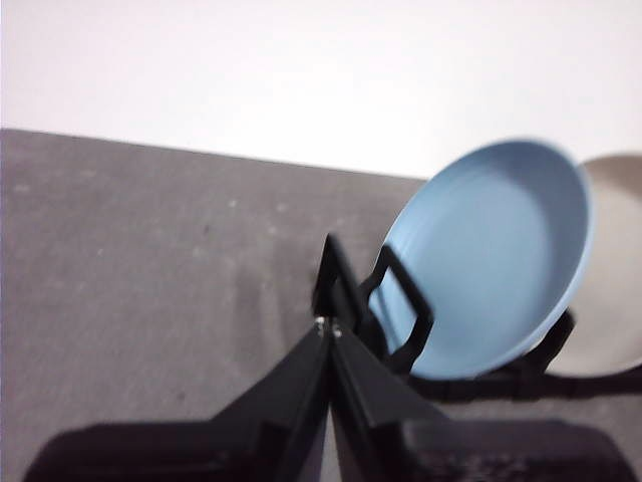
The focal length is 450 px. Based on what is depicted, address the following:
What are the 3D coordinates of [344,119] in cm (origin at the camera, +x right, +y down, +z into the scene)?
(2.7, -20.5, 76.8)

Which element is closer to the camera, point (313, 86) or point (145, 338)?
point (145, 338)

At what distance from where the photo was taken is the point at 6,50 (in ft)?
2.102

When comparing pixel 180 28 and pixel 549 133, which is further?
pixel 549 133

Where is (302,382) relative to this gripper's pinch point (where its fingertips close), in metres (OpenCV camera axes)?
(-0.005, 0.002, -0.040)

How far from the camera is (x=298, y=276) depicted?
47.0 centimetres

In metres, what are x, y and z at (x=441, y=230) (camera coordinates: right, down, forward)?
(0.103, -0.010, 0.413)

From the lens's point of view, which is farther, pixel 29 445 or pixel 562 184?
pixel 562 184

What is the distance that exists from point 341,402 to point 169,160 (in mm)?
659

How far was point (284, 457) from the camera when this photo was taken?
72 millimetres

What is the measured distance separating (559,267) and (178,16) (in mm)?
612

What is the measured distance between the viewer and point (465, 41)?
736 millimetres

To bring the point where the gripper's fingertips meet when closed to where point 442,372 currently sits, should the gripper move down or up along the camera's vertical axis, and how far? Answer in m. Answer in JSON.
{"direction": "down", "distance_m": 0.069}

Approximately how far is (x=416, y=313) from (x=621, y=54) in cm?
73.3

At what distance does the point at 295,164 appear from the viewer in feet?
2.587

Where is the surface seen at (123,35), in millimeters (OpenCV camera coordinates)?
(-294, -296, 658)

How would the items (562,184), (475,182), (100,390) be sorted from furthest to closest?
(475,182) → (562,184) → (100,390)

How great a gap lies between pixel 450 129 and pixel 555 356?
526 mm

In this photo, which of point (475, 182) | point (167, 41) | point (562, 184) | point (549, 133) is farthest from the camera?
point (549, 133)

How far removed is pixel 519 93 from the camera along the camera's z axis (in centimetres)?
79.5

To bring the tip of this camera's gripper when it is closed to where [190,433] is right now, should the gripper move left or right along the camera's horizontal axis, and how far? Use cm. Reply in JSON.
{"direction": "left", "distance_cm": 1.7}

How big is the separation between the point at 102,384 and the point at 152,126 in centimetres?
51.7

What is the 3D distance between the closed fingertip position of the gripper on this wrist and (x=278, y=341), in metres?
0.253

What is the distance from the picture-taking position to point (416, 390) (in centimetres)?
34.7

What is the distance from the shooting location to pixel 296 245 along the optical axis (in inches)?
20.82

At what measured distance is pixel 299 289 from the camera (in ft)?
1.474

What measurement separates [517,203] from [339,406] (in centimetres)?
31.0
